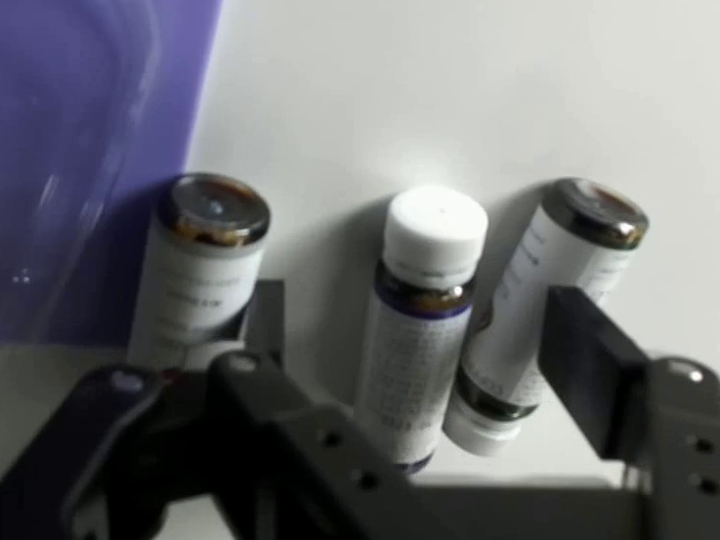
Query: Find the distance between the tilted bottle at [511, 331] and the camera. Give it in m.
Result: That's 0.190m.
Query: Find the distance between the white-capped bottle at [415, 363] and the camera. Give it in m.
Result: That's 0.175m.
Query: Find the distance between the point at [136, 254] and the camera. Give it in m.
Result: That's 0.160m.
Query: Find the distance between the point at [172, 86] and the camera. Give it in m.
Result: That's 0.139m.
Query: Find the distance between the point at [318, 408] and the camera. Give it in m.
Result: That's 0.103m.
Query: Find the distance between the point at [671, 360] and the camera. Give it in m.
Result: That's 0.132m.
